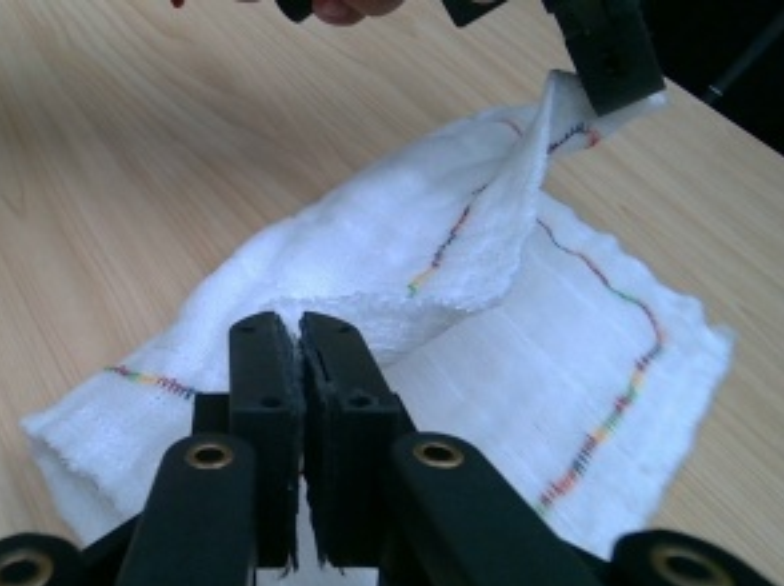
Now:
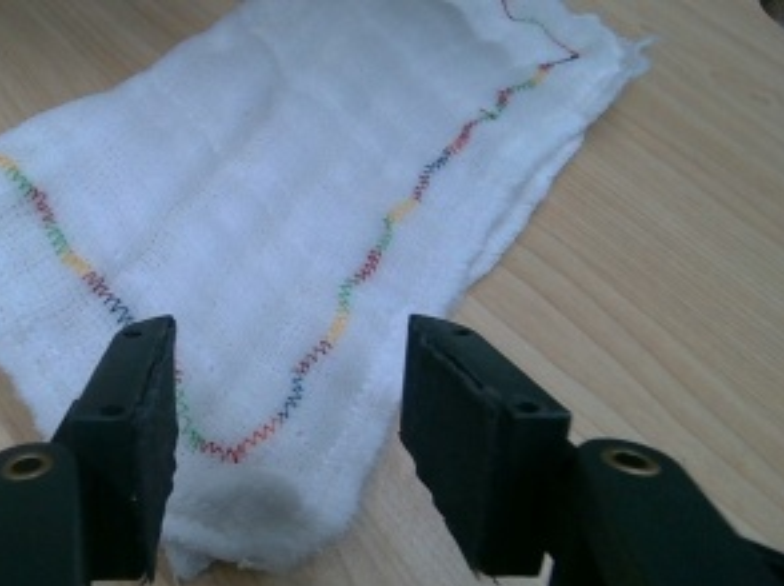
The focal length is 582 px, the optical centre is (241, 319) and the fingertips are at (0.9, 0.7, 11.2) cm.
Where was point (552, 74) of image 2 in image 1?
[660, 368]
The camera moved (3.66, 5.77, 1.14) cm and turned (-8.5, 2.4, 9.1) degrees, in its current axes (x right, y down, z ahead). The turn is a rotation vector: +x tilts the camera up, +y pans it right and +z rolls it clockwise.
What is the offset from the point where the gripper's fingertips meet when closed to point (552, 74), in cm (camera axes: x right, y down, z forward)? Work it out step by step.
Match in image 1: (660, 368)
Lens distortion: small
With the camera's turn undone = (660, 368) rotated by (8.5, -2.4, -9.1) degrees = (622, 218)
Disparity in y = 218 - 74 = 144 px
Pixels from centre = 218 - 319 = -101 px
Depth = (focal length · move down - pixels from centre · move ahead) / disparity = (582 · 5.77 - (-101) · 1.14) / 144 = (3358.14 - (-115.14)) / 144 = 3473.28 / 144 = 24.1 cm
Right of the camera ≈ 13.0 cm
Down from the camera ≈ -10.3 cm
From the fingertips = (right, down, depth) - fingertips = (13.0, -10.3, 24.1) - (0.9, 0.7, 11.2) = (12.1, -11.0, 12.9) cm
Would closing now pinch that exact spot? no
